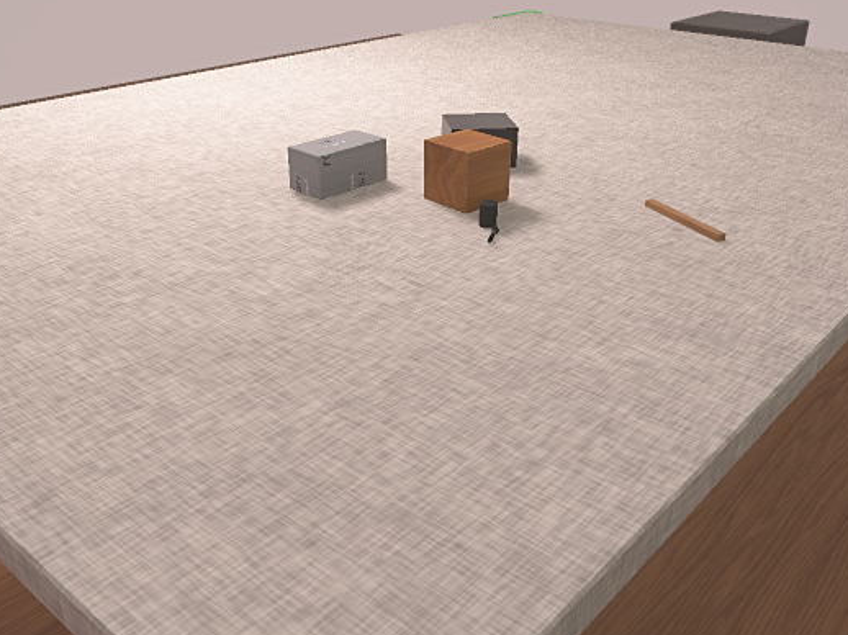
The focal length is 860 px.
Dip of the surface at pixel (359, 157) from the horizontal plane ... 90 degrees
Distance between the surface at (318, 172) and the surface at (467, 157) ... 5.9 inches
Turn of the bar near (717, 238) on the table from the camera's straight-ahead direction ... 26 degrees
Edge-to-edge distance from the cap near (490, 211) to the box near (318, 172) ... 6.0 inches
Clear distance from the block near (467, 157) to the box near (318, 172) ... 2.7 inches
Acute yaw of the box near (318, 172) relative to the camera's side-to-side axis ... 46 degrees
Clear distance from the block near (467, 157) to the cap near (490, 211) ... 1.0 inches
